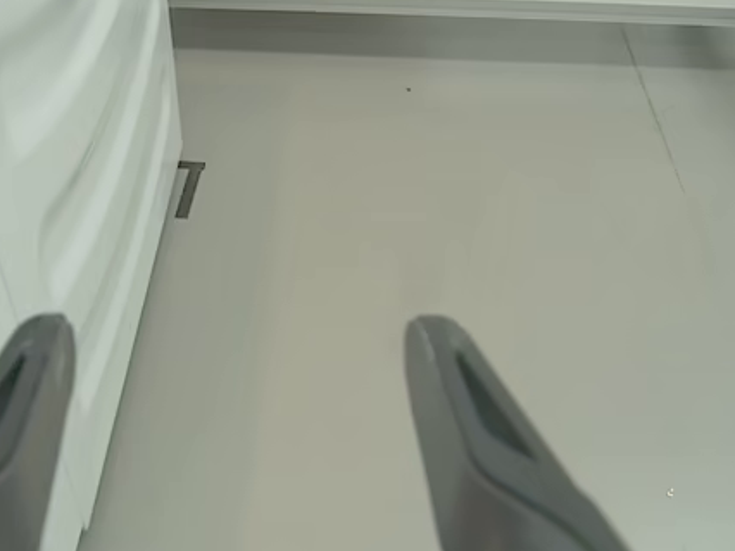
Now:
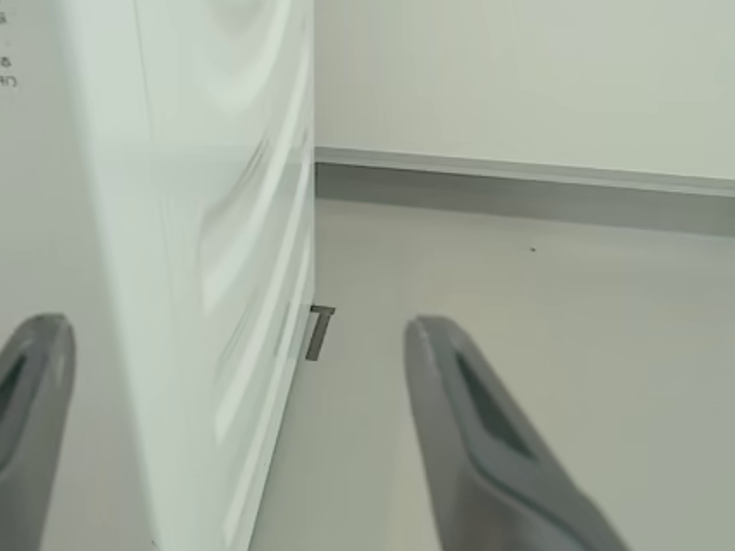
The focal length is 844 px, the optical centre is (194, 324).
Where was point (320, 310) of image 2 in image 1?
[189, 165]
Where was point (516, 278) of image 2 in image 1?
[391, 121]
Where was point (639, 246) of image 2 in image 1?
[514, 79]
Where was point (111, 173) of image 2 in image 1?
out of view
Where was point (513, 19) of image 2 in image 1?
out of view
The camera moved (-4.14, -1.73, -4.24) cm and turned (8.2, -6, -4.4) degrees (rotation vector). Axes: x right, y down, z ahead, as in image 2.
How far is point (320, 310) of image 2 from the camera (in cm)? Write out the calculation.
In image 1: (189, 165)
Lens distortion: small
Corrected for the turn = (189, 165) rotated by (-8.2, 6, 4.4) degrees = (285, 291)
Shift in x = 285 - 320 = -35 px
Pixels from centre = 285 - 194 = 91 px
Depth = (focal length × move right - pixels from centre × move ahead) / shift = (844 × (-4.14) - 91 × (-4.24)) / (-35) = (-3494.16 - (-385.84)) / (-35) = -3108.32 / (-35) = 88.8 cm
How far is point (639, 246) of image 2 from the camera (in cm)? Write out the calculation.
In image 1: (514, 79)
Lens distortion: small
Corrected for the turn = (514, 79) rotated by (-8.2, 6, 4.4) degrees = (622, 226)
Shift in y = 226 - 246 = -20 px
Pixels from centre = 226 - 324 = -98 px
Depth = (focal length × move down - pixels from centre × move ahead) / shift = (844 × (-1.73) - (-98) × (-4.24)) / (-20) = (-1460.12 - 415.52) / (-20) = -1875.64 / (-20) = 93.8 cm
